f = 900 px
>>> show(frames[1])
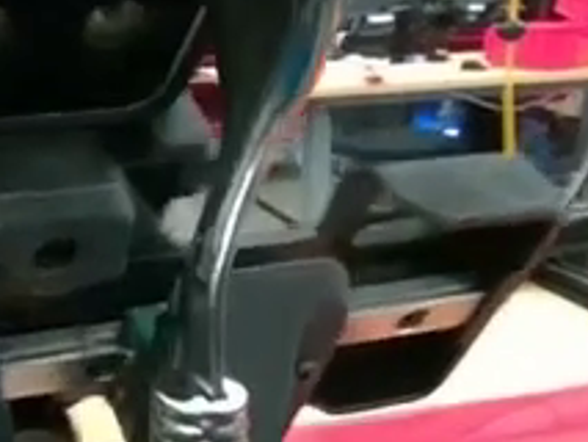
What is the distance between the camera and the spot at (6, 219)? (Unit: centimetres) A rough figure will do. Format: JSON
{"result_cm": 13}
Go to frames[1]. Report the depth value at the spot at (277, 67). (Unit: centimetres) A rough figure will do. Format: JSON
{"result_cm": 7}
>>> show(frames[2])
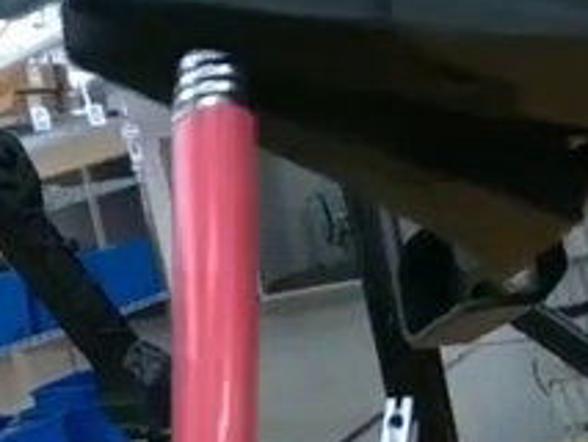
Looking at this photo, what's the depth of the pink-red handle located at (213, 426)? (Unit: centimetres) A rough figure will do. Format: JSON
{"result_cm": 9}
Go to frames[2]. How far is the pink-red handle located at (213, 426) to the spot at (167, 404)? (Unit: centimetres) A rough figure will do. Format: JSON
{"result_cm": 69}
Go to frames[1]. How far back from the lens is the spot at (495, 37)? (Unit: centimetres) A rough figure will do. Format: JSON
{"result_cm": 290}
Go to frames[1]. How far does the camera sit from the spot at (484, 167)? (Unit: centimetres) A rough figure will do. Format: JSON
{"result_cm": 17}
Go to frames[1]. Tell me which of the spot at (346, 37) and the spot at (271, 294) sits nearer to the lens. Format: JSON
{"result": "spot at (271, 294)"}
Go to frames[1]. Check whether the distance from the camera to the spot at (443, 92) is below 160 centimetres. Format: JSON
{"result": false}
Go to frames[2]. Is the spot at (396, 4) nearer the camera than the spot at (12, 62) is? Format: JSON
{"result": true}
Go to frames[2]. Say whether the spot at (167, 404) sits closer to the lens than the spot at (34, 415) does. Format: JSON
{"result": true}
